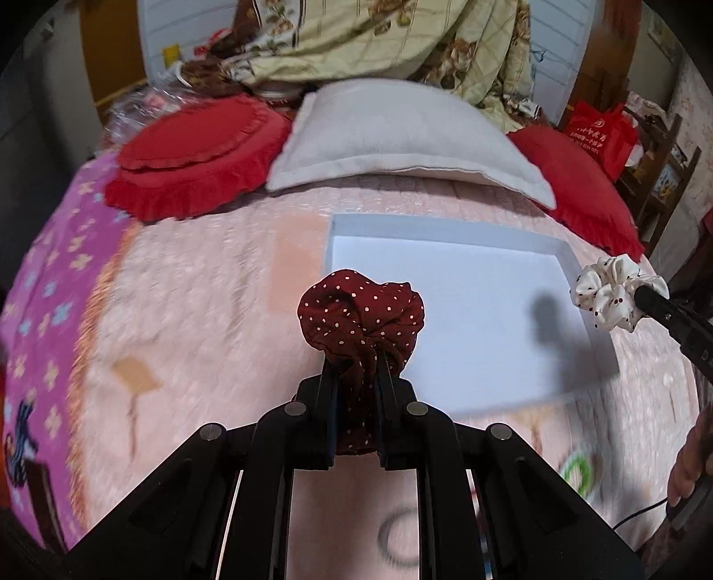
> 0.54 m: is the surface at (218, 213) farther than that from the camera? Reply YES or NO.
NO
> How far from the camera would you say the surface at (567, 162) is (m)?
0.380
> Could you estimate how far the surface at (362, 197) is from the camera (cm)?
34.8
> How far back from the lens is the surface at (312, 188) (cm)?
34.9
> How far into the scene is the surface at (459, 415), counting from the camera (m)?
0.207
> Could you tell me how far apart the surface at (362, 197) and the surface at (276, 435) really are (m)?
0.331
